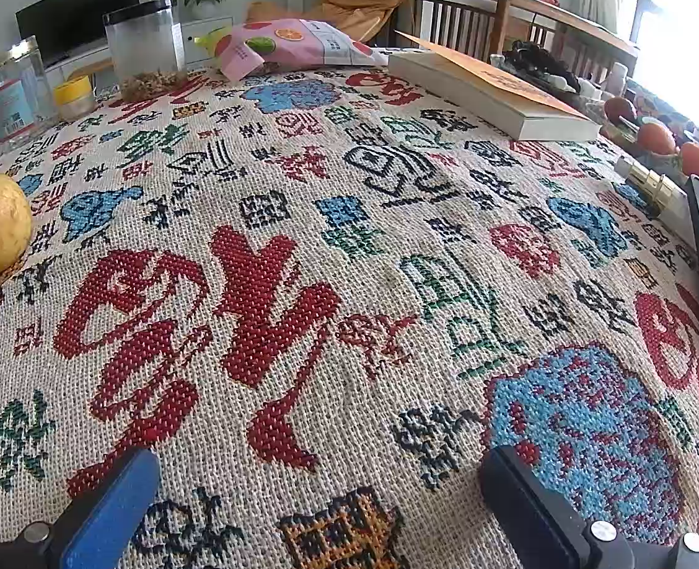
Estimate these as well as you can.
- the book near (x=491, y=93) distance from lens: 29 cm
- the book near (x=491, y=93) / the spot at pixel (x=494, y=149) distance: 8 cm
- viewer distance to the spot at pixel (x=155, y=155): 24 cm
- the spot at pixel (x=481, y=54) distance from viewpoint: 160 cm
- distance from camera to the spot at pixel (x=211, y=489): 10 cm
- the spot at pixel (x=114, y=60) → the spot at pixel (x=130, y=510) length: 46 cm
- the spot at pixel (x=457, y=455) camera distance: 11 cm
